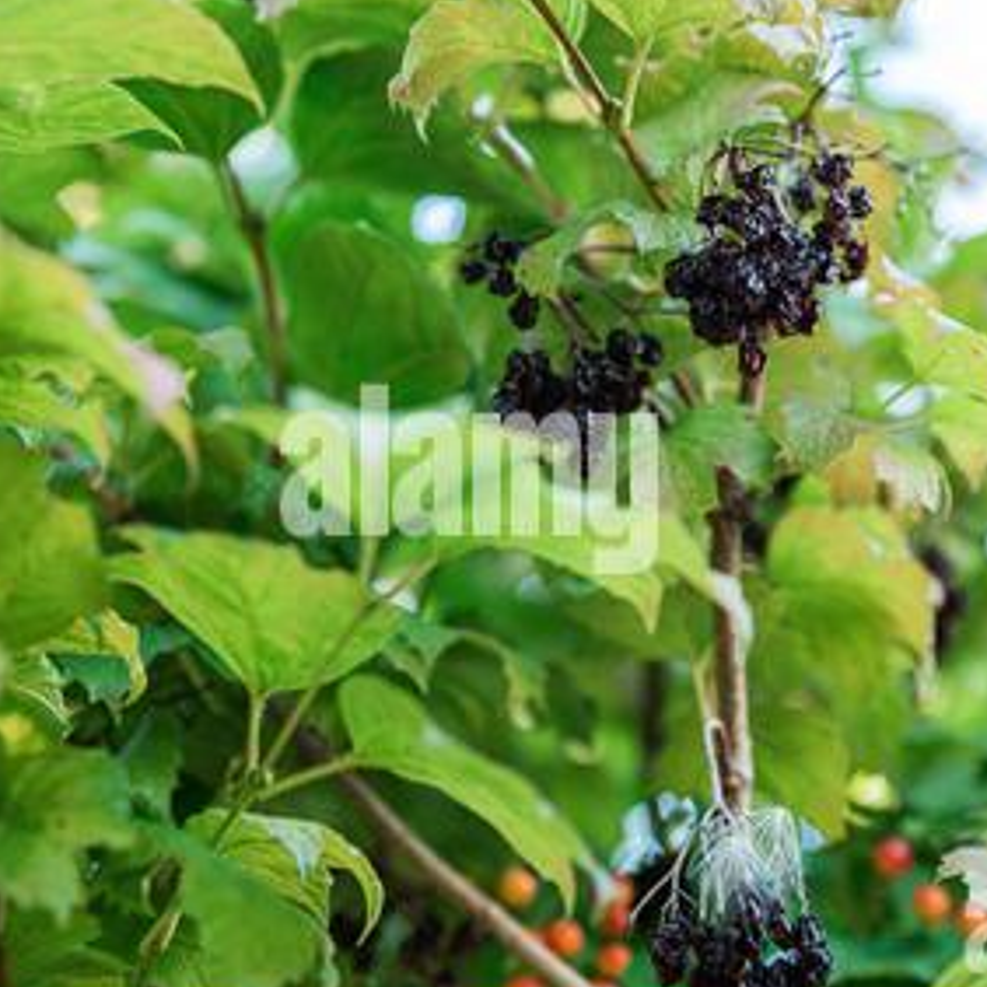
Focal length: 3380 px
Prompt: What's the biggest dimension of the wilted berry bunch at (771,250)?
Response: It's about 0.061m long.

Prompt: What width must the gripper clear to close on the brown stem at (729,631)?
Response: Maybe 0.007m.

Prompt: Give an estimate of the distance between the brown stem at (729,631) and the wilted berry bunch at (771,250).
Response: Estimated: 0.138m.

